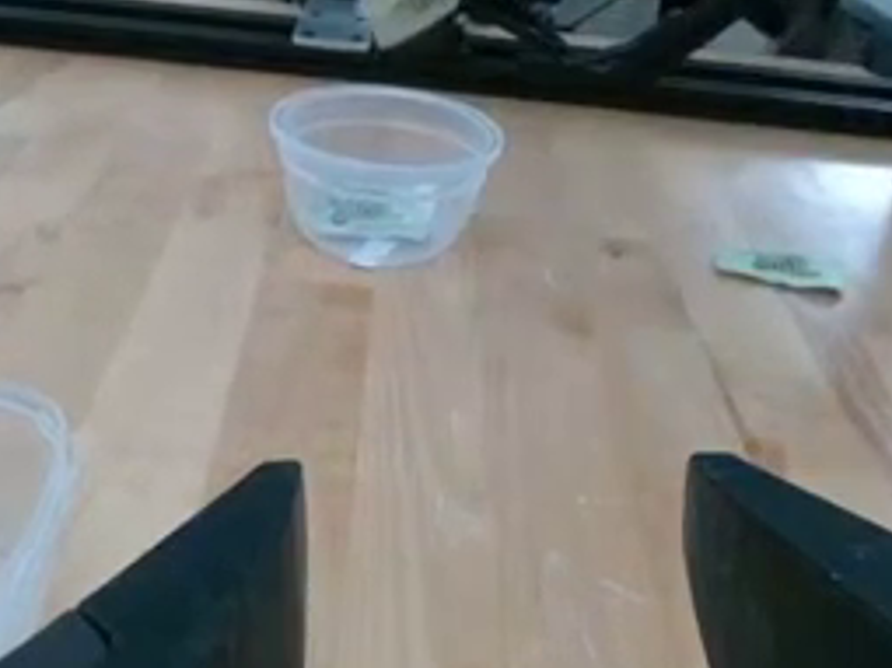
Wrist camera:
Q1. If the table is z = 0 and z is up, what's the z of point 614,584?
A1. approximately 0.0cm

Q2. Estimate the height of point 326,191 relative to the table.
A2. approximately 3.2cm

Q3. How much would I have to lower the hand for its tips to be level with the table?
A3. approximately 16.7cm

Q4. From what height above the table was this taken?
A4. approximately 23.5cm

